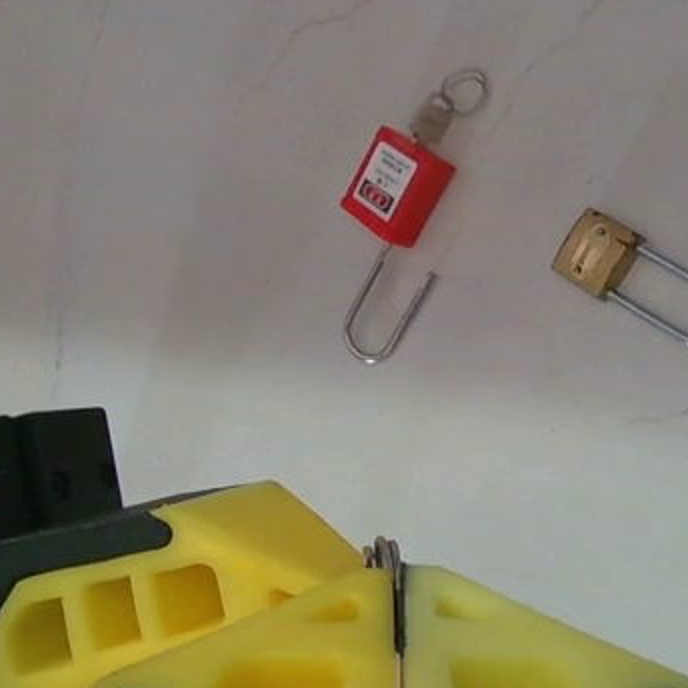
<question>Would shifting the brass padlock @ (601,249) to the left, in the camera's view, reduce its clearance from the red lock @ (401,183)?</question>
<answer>yes</answer>
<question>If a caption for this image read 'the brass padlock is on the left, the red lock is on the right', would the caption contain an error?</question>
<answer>yes</answer>
